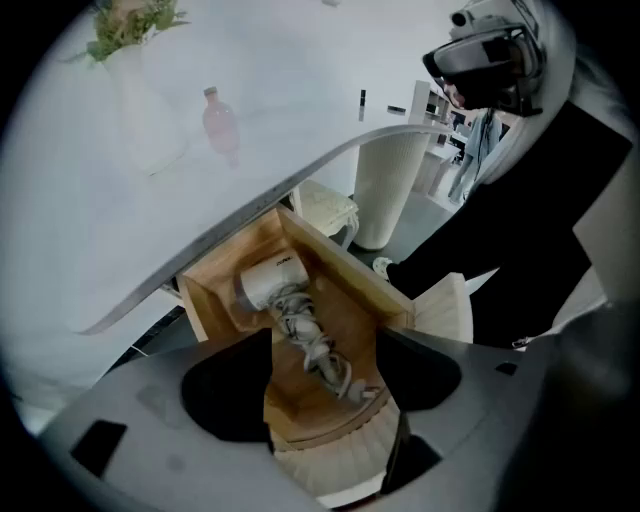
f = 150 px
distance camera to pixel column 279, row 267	224 mm
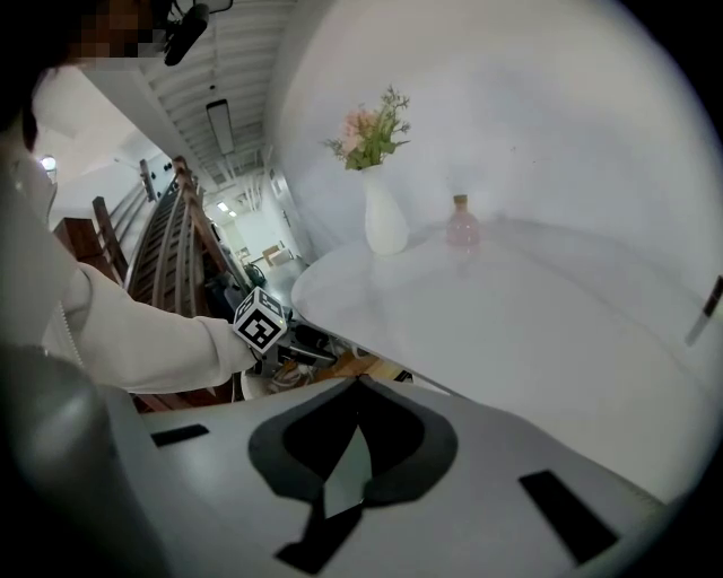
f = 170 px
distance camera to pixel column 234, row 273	2028 mm
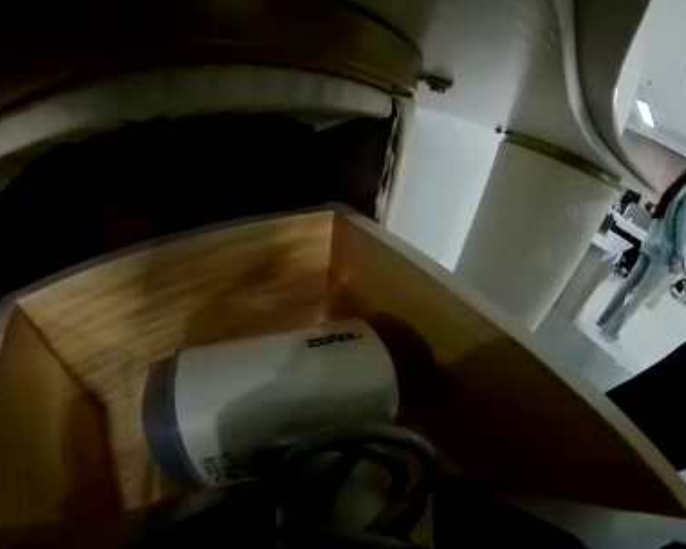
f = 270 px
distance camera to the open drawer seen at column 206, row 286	158 mm
